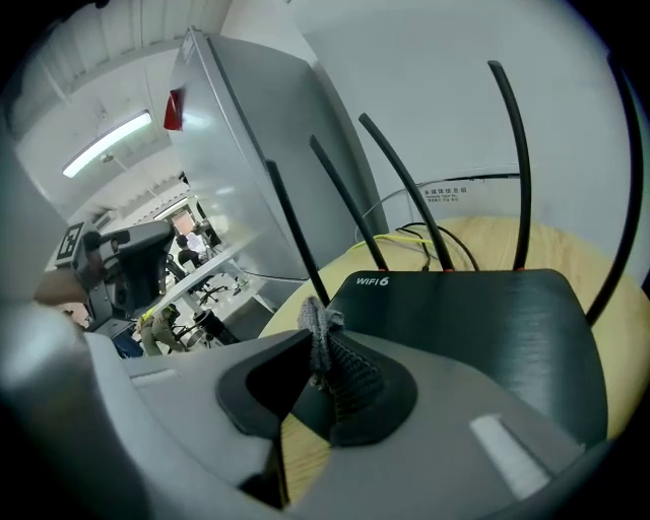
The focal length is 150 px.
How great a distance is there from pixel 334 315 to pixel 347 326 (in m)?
0.026

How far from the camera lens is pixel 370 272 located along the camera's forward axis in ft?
0.574

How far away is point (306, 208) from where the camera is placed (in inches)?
14.21

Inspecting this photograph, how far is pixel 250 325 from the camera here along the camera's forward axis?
57.6cm

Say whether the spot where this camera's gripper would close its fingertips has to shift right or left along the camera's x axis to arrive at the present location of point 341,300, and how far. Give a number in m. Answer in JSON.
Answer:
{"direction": "right", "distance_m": 0.026}

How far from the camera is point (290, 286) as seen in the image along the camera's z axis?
0.421 meters

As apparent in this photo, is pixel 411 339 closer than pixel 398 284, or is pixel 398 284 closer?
pixel 411 339

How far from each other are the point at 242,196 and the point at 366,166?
473 millimetres

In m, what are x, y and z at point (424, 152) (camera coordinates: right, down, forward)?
(0.220, -0.228, 0.263)

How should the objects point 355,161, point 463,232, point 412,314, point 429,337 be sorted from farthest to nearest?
point 355,161
point 463,232
point 412,314
point 429,337

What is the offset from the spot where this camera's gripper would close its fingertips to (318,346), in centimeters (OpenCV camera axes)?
(0.3, 0.9, -1.1)

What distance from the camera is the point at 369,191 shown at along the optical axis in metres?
0.597

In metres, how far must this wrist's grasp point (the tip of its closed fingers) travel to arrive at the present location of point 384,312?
0.061

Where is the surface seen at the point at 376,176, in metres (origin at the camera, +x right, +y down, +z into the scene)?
(0.145, -0.222, 0.382)

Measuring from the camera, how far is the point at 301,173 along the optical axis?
0.350m

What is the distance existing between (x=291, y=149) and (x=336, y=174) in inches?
10.59

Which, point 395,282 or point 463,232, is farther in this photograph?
point 463,232

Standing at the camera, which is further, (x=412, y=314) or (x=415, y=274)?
(x=415, y=274)

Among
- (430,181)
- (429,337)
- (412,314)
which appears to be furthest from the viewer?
(430,181)

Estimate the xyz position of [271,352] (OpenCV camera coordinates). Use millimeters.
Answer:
(-27, 49, 68)

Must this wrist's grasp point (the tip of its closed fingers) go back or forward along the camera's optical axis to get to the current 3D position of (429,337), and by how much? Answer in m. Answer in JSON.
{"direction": "back", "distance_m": 0.020}

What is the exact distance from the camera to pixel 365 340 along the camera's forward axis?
8.7 cm

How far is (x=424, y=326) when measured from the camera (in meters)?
0.095

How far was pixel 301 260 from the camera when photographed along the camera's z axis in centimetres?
34.4

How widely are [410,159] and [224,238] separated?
659 millimetres

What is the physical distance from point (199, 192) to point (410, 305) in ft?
2.247

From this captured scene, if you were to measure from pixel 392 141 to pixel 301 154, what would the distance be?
0.750ft
